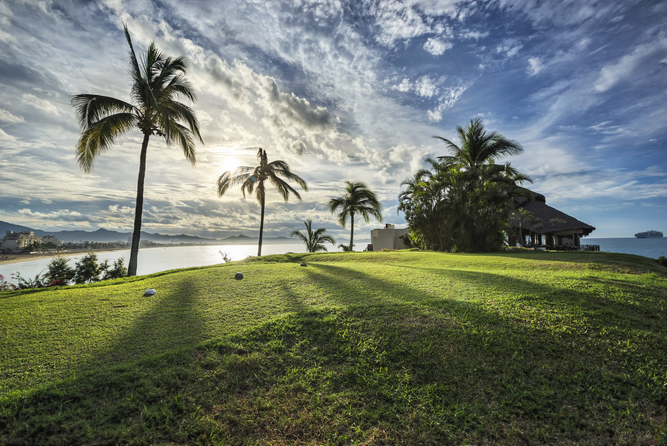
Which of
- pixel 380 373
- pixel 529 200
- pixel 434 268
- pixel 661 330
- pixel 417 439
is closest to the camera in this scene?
pixel 417 439

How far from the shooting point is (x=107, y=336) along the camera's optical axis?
3.80 m

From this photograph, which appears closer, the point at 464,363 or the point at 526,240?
the point at 464,363

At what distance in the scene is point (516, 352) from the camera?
3332 millimetres

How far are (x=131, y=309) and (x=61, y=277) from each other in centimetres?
761

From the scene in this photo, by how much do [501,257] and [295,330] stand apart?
34.6 ft

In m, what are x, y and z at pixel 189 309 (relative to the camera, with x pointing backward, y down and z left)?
(-4.84, 1.56, 2.58)

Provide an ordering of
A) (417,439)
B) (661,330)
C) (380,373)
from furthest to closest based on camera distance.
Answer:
1. (661,330)
2. (380,373)
3. (417,439)

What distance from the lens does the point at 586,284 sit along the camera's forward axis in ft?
18.9

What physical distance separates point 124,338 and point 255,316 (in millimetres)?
1741

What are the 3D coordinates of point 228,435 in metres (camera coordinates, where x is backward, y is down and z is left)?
(-2.30, 1.81, 0.90)

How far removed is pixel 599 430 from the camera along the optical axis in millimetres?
2473

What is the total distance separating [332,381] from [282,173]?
16.1 m

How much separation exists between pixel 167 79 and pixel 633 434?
1465 cm

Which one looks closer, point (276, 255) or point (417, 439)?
point (417, 439)

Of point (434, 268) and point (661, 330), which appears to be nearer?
point (661, 330)

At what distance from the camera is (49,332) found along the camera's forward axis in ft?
12.9

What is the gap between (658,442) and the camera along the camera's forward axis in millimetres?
2369

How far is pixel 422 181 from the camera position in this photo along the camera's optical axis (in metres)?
17.9

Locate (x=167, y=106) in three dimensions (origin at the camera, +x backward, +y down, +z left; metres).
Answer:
(-10.43, -4.50, 6.42)

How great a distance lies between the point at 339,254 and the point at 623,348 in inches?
468

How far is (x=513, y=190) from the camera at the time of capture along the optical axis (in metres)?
15.3

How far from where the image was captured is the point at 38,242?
24.7 m
